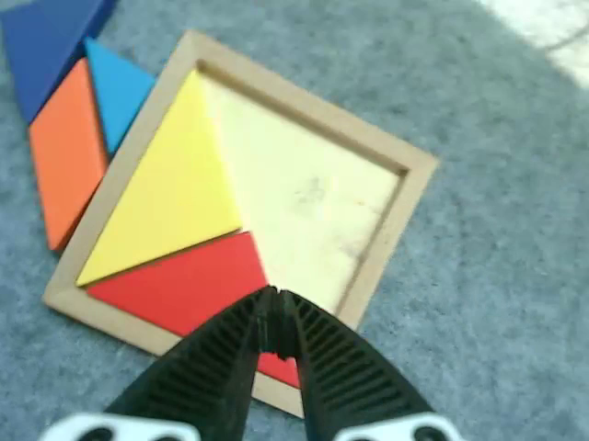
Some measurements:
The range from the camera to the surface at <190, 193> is 17 centimetres.
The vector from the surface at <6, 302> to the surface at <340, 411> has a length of 16 centimetres.
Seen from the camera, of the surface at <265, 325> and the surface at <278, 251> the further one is the surface at <278, 251>.
